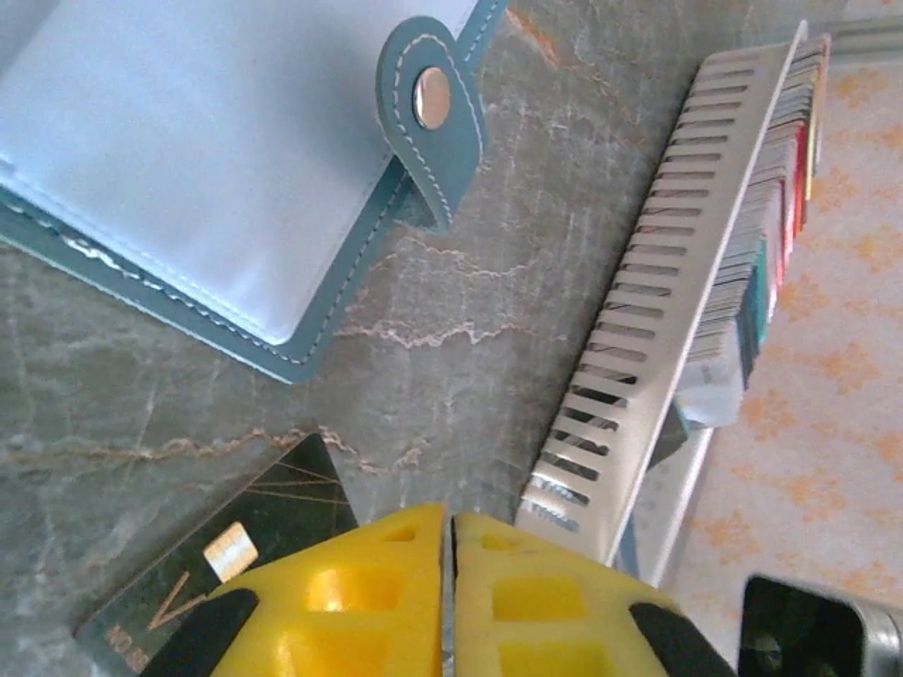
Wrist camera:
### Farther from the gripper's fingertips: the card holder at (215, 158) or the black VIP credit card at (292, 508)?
card holder

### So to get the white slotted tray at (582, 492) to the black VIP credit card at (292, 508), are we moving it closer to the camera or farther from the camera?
closer

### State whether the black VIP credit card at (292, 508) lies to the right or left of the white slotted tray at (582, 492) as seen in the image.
left

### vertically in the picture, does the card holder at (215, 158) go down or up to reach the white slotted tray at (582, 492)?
down

